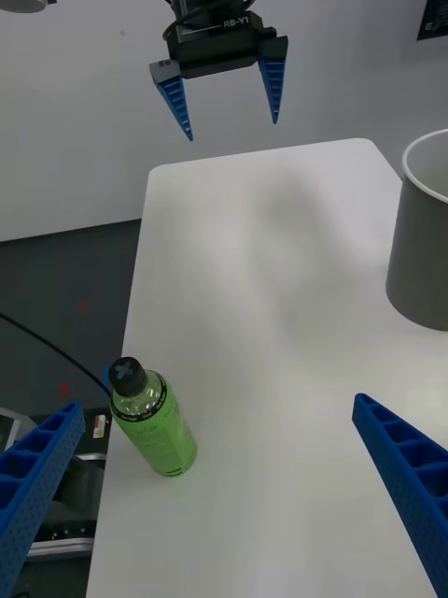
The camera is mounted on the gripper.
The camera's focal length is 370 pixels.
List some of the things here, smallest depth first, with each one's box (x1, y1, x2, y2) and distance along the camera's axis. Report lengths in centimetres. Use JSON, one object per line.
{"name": "green bottle", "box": [108, 357, 197, 477], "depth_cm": 34.1}
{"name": "gray bucket", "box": [386, 129, 448, 331], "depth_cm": 51.0}

